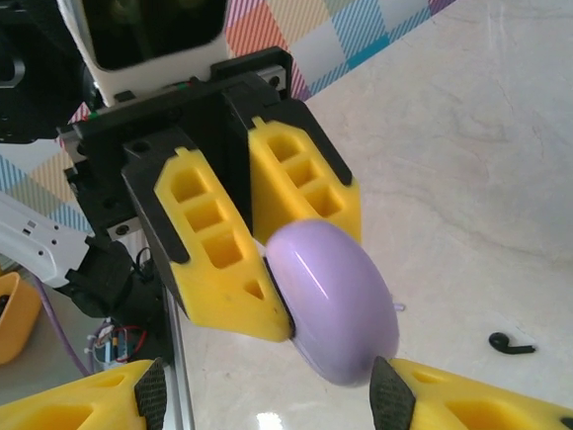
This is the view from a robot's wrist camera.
1. Suppose a hand presses on the camera-view right side of the black earbud seen at column 499, row 340 and shoves it sideways; will the black earbud seen at column 499, row 340 go toward the gripper or away from the gripper?
toward the gripper
2. Rotating the image by a half turn, which half holds the black earbud seen at column 499, row 340, left or right?
left
